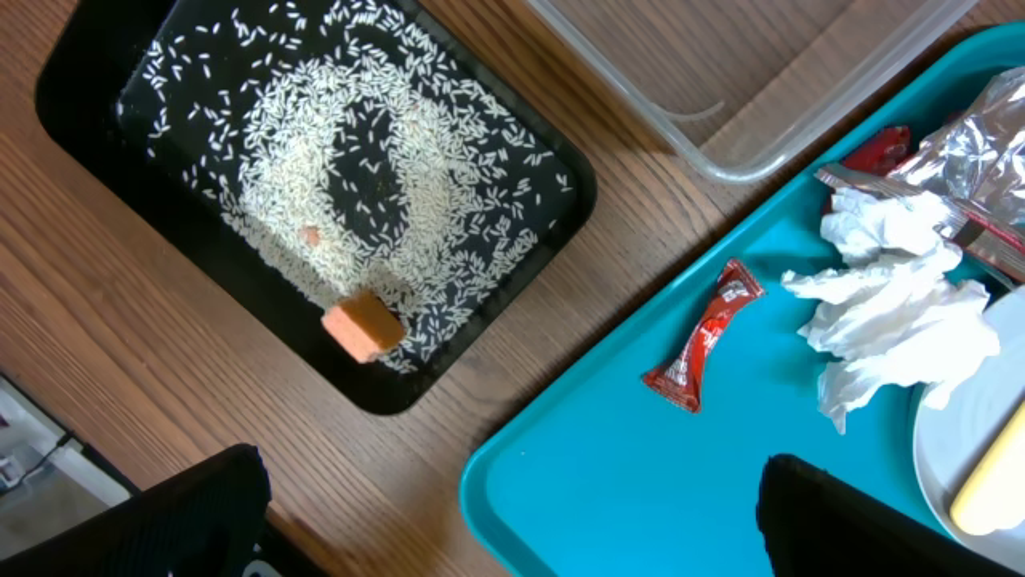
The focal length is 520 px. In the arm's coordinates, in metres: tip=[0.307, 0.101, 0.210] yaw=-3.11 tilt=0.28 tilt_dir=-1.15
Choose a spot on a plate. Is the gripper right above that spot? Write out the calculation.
Plate: pixel (958, 430)
Spot straight below the gripper: (552, 274)
Gap right in the picture ≈ 0.231 m
Gap up in the picture ≈ -0.079 m
Picture right, in the arm's axes = (cos(yaw), sin(yaw)) = (cos(-3.11), sin(-3.11)) = (-1.000, -0.032)
Picture up, in the arm's axes = (-sin(yaw), cos(yaw)) = (0.032, -1.000)
Move = gap right × picture right + gap up × picture up = 0.231 × (-1.000, -0.032) + (-0.079) × (0.032, -1.000) = (-0.234, 0.072) m
Target = tip + move = (0.307, 0.101) + (-0.234, 0.072) = (0.073, 0.173) m
Length of the move = √((-0.234)² + 0.072²) = 0.245 m
Lined up (within 0.02 m)? 0.245 ≥ 0.02, so no
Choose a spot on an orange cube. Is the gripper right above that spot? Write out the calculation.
Orange cube: pixel (361, 322)
Spot straight below the gripper: (552, 274)
Gap right in the picture ≈ -0.105 m
Gap up in the picture ≈ -0.025 m
Picture right, in the arm's axes = (cos(yaw), sin(yaw)) = (cos(-3.11), sin(-3.11)) = (-1.000, -0.032)
Picture up, in the arm's axes = (-sin(yaw), cos(yaw)) = (0.032, -1.000)
Move = gap right × picture right + gap up × picture up = -0.105 × (-1.000, -0.032) + (-0.025) × (0.032, -1.000) = (0.104, 0.028) m
Target = tip + move = (0.307, 0.101) + (0.104, 0.028) = (0.411, 0.129) m
Length of the move = √(0.104² + 0.028²) = 0.108 m
Lined up (within 0.02 m)? 0.108 ≥ 0.02, so no
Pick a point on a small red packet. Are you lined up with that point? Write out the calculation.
Small red packet: pixel (675, 382)
Spot straight below the gripper: (552, 274)
Gap right in the picture ≈ 0.070 m
Gap up in the picture ≈ -0.055 m
Picture right, in the arm's axes = (cos(yaw), sin(yaw)) = (cos(-3.11), sin(-3.11)) = (-1.000, -0.032)
Picture up, in the arm's axes = (-sin(yaw), cos(yaw)) = (0.032, -1.000)
Move = gap right × picture right + gap up × picture up = 0.070 × (-1.000, -0.032) + (-0.055) × (0.032, -1.000) = (-0.072, 0.053) m
Target = tip + move = (0.307, 0.101) + (-0.072, 0.053) = (0.235, 0.154) m
Length of the move = √((-0.072)² + 0.053²) = 0.089 m
Lined up (within 0.02 m)? 0.089 ≥ 0.02, so no
